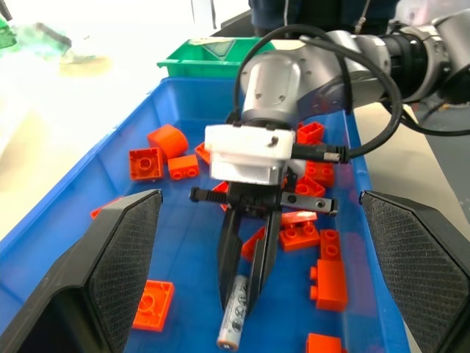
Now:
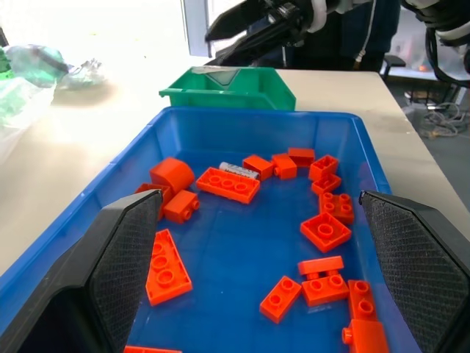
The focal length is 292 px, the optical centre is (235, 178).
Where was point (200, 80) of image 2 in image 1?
[197, 51]
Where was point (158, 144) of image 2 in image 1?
[156, 112]
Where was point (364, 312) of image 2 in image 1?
[330, 255]
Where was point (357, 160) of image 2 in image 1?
[339, 126]
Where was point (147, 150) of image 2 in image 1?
[145, 117]
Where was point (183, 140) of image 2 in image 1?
[181, 110]
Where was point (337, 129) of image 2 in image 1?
hidden
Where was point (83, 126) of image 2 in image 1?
[87, 98]
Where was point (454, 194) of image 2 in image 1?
[433, 158]
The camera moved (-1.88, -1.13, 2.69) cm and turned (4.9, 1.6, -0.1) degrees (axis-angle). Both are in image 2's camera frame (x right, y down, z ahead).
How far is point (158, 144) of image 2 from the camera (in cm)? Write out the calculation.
Same point in image 1: (156, 112)
Lens distortion: small
Corrected for the turn = (156, 112) rotated by (-4.9, -1.6, 0.1) degrees = (149, 137)
Disparity in x = 149 − 158 = -9 px, too small to triangulate
Estimated depth ≈ 33.3 cm
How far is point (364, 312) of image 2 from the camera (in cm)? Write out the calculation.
Same point in image 1: (330, 255)
Lens distortion: small
Corrected for the turn = (330, 255) rotated by (-4.9, -1.6, 0.1) degrees = (323, 282)
Disparity in x = 323 − 364 = -41 px
Pixels from centre = 323 − 235 = 88 px
Depth = (focal length × move right − pixels from centre × move ahead) ÷ disparity = (292 × (-1.88) − 88 × 2.69) ÷ (-41) = (-548.96 − 236.72) ÷ (-41) = -785.68 ÷ (-41) = 19.2 cm
